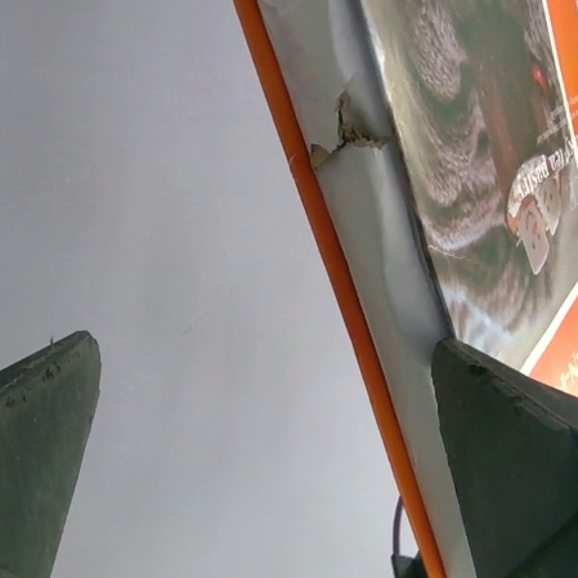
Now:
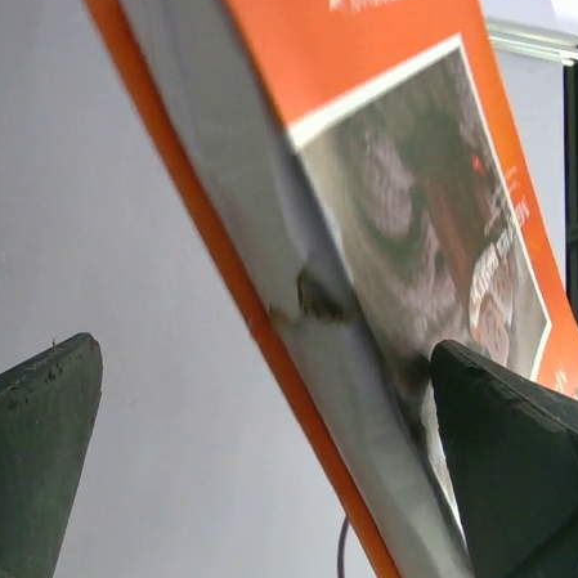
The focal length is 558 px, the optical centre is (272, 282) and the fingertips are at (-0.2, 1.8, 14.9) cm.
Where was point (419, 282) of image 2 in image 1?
[458, 148]
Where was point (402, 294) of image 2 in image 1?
[439, 147]
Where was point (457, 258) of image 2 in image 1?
[503, 148]
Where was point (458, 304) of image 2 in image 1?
[498, 188]
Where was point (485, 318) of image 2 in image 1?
[526, 216]
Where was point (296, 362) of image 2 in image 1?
[328, 201]
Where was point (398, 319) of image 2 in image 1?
[435, 165]
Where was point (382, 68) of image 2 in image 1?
out of view
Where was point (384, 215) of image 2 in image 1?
[431, 73]
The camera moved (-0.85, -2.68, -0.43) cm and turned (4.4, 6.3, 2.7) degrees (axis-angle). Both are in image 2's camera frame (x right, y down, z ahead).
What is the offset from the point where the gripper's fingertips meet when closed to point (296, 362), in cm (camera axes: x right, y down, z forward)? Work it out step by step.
Match in image 1: (328, 201)
Lens distortion: small
With the camera's turn undone = (328, 201) rotated by (-4.4, -6.3, -2.7) degrees = (263, 244)
Shift in y = 244 - 362 = -118 px
Pixels from centre = 244 - 282 = -38 px
Depth = (focal length · move down - pixels from centre · move ahead) / shift = (558 · (-2.68) - (-38) · (-0.43)) / (-118) = (-1495.44 - 16.34) / (-118) = -1511.78 / (-118) = 12.8 cm
Right of the camera = (x - centre x) · depth / focal length = (296 - 272) · 12.8 / 558 = 0.6 cm
Down from the camera = (y - centre y) · depth / focal length = (362 - 282) · 12.8 / 558 = 1.8 cm
From the fingertips = (right, down, depth) - fingertips = (0.6, 1.8, 12.8) - (-0.2, 1.8, 14.9) = (0.8, 0.0, -2.1) cm
Is that point where the fingertips would close? maybe
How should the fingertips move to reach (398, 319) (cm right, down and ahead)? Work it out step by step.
Match in image 1: (435, 165)
Lens distortion: small
With the camera's turn undone = (435, 165) rotated by (-4.4, -6.3, -2.7) degrees = (364, 206)
Shift in y = 206 - 319 = -113 px
Pixels from centre = 206 - 282 = -76 px
Depth = (focal length · move down - pixels from centre · move ahead) / shift = (558 · (-2.68) - (-76) · (-0.43)) / (-113) = (-1495.44 - 32.68) / (-113) = -1528.12 / (-113) = 13.5 cm
Right of the camera = (x - centre x) · depth / focal length = (398 - 272) · 13.5 / 558 = 3.0 cm
Down from the camera = (y - centre y) · depth / focal length = (319 - 282) · 13.5 / 558 = 0.9 cm
From the fingertips = (right, down, depth) - fingertips = (3.0, 0.9, 13.5) - (-0.2, 1.8, 14.9) = (3.2, -0.9, -1.4) cm
Is that point where the fingertips would close? maybe
